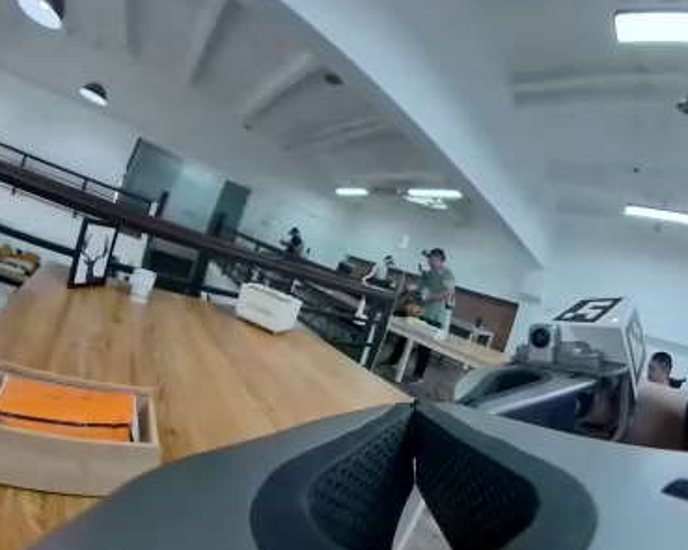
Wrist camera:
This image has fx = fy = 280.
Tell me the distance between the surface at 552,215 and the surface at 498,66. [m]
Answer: 2.990m
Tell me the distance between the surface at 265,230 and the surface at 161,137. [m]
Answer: 2.824m
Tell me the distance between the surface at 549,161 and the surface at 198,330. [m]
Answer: 4.483m
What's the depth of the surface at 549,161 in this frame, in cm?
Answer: 319.5cm
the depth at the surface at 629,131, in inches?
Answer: 75.6in
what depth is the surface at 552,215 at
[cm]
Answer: 400.4cm
